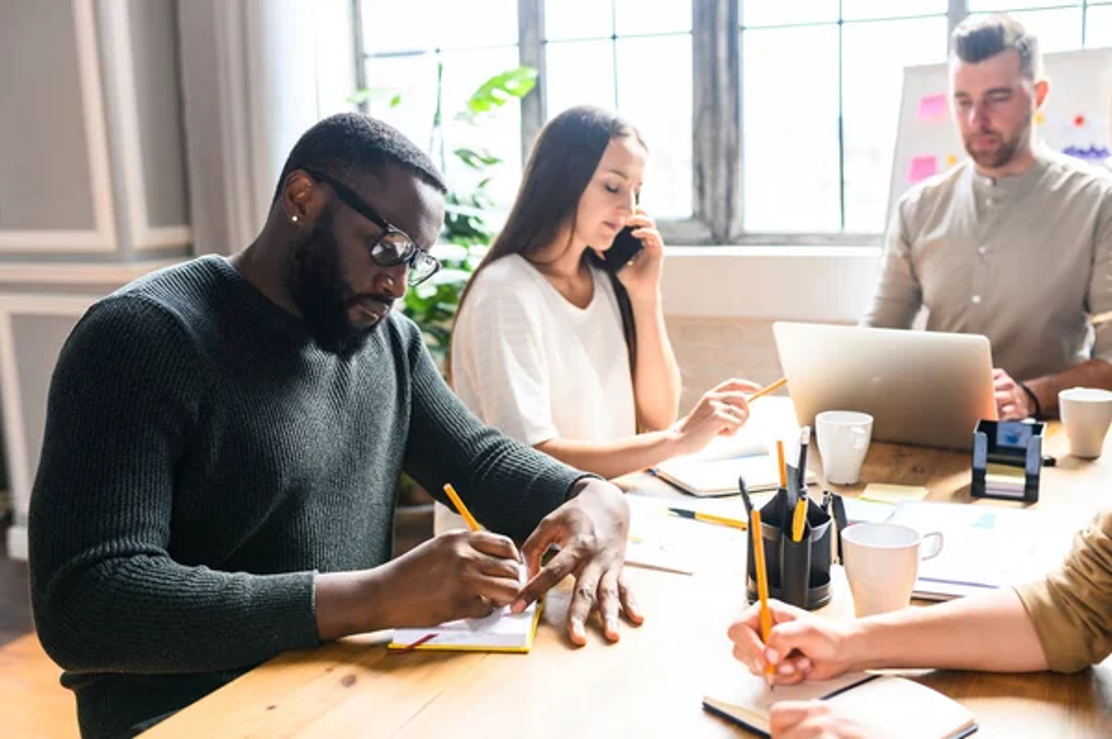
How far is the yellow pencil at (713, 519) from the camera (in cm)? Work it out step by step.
Edges: (667, 510), (748, 526)
True size across the view ≈ 11.5 cm
Apparent size = √((748 - 667)² + (526 - 510)²) = 83 px
Focal length ≈ 1050 px
Distance from the camera = focal length × true size / apparent size = 1050 × 11.5 / 83 = 145.5 cm
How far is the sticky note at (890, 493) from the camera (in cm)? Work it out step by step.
Edges: (863, 490), (925, 496)
True size across the view ≈ 9.5 cm
Apparent size = √((925 - 863)² + (496 - 490)²) = 62 px
Distance from the camera = focal length × true size / apparent size = 1050 × 9.5 / 62 = 160.9 cm
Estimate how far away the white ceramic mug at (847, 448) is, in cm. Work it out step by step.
Edges: (843, 411), (843, 485)
True size across the view ≈ 11.7 cm
Apparent size = 485 - 411 = 74 px
Distance from the camera = focal length × true size / apparent size = 1050 × 11.7 / 74 = 166.0 cm
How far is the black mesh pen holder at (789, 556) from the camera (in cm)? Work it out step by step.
Edges: (790, 490), (790, 605)
True size across the view ≈ 12.6 cm
Apparent size = 605 - 490 = 115 px
Distance from the camera = focal length × true size / apparent size = 1050 × 12.6 / 115 = 115.0 cm
